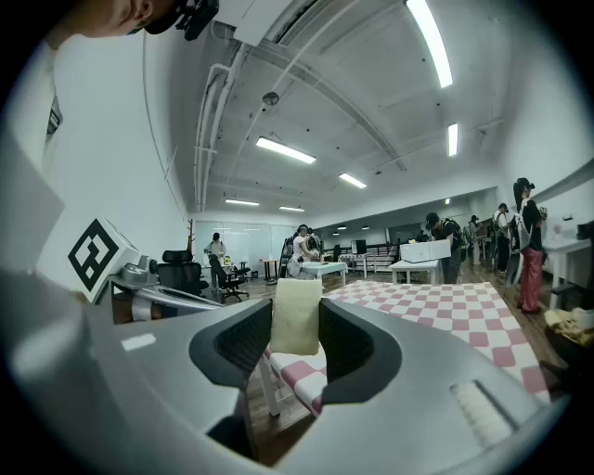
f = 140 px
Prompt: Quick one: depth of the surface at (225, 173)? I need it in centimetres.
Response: 406.5 cm

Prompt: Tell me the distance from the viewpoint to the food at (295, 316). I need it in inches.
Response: 3.8 in

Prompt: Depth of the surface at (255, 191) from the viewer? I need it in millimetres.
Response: 5303 mm

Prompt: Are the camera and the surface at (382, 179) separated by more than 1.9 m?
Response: yes

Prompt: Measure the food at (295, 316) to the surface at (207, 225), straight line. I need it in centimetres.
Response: 617.0 cm

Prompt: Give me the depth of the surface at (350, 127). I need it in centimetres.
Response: 254.8 cm

